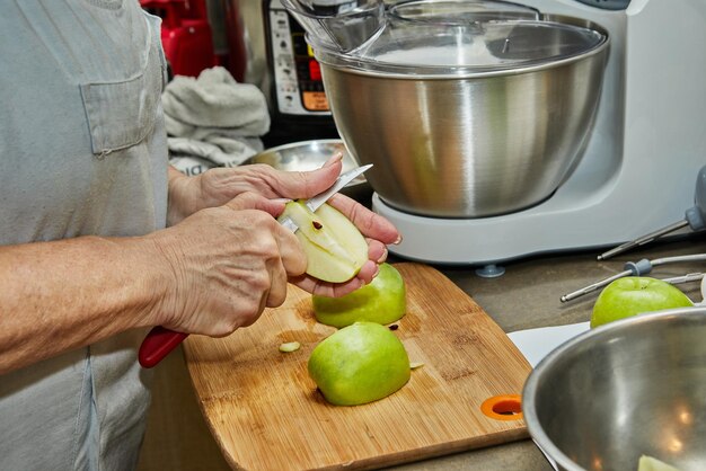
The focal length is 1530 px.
Q1. I need the actual distance from the peeled apple slice at pixel 327,241 to the stainless steel mixing bowl at pixel 468,112, not the on-screen one.
1. 25.9 cm
2. 15.7 cm
A1. 2. 15.7 cm

Q2. The stainless steel mixing bowl at pixel 468,112 is it farther from camera than the grey kitchen towel?
1. No
2. Yes
A2. 1. No

Q3. What's the difference between how far the metal bowl on counter at pixel 314,161 is and how far the paring knife at pixel 171,337 is from the camera?
1. 192.3 cm
2. 49.7 cm
3. 122.5 cm
4. 78.1 cm
A3. 2. 49.7 cm

Q4. Say the depth of the peeled apple slice.
1. 206.4 cm
2. 118.2 cm
A4. 2. 118.2 cm

Q5. Straight-line distance, the grey kitchen towel at pixel 213,121 to the point at 135,179?
1. 58.2 cm
2. 29.7 cm
A5. 1. 58.2 cm

Q6. Say how far the green apple at pixel 359,364 is from the metal bowl on counter at pixel 314,161.
1. 25.7 cm
2. 53.0 cm
A6. 2. 53.0 cm

